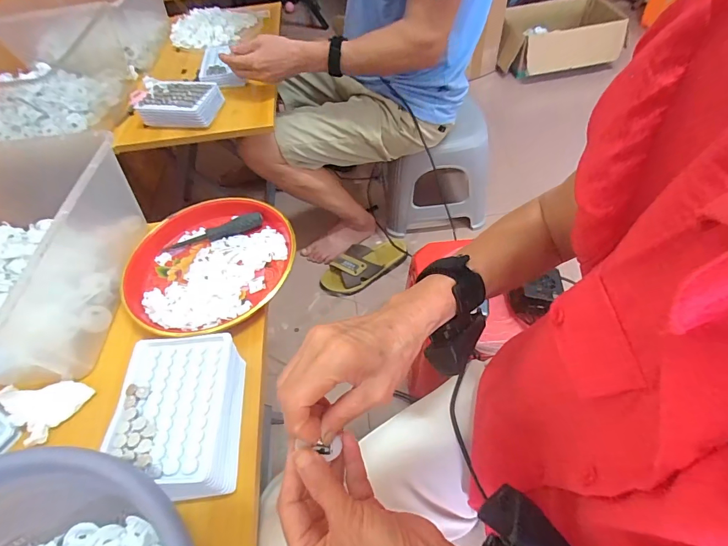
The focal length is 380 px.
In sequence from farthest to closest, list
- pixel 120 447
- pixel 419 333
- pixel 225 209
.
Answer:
1. pixel 225 209
2. pixel 120 447
3. pixel 419 333

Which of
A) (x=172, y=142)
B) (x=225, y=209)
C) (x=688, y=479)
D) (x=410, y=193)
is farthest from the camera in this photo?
(x=410, y=193)

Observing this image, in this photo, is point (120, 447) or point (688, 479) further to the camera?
point (120, 447)

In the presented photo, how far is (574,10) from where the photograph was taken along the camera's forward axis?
177.3cm

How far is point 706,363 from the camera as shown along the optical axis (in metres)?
0.147

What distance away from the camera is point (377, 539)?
21.4 centimetres

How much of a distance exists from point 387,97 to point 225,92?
33.6 centimetres

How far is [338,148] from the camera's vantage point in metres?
0.856

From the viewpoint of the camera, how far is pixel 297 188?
90.9 cm

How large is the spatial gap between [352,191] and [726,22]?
1210 millimetres

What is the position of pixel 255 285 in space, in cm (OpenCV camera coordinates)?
(-14.1, 1.7, 49.2)

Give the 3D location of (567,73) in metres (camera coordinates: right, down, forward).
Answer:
(0.874, -0.856, 1.627)

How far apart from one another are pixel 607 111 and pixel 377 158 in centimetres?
73.9

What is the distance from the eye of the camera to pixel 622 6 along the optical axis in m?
2.019

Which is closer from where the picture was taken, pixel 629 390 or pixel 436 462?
pixel 629 390

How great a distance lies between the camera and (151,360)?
0.373m

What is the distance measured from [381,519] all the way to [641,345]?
6.97 inches

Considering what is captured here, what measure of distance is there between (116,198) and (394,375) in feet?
1.609

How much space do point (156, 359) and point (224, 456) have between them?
0.382ft

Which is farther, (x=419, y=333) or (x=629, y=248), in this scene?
(x=419, y=333)

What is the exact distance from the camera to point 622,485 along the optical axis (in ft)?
0.636

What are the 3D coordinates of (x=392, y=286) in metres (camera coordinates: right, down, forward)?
(0.080, 0.039, 1.082)

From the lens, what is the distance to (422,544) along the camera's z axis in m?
0.222
